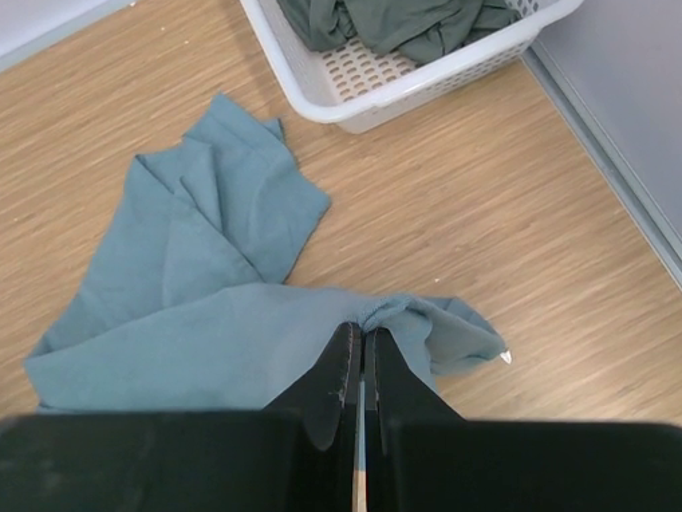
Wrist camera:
Operator: Okay, the spot at (x=264, y=144) versus the spot at (x=166, y=323): which one's closer to the camera?
Robot: That would be the spot at (x=166, y=323).
Operator: Range to the blue t-shirt at pixel (x=198, y=318)?
Robot: I'd say 463 mm.
Operator: The blue t-shirt at pixel (x=198, y=318) to the spot at (x=233, y=375), how far?
Robot: About 59 mm.
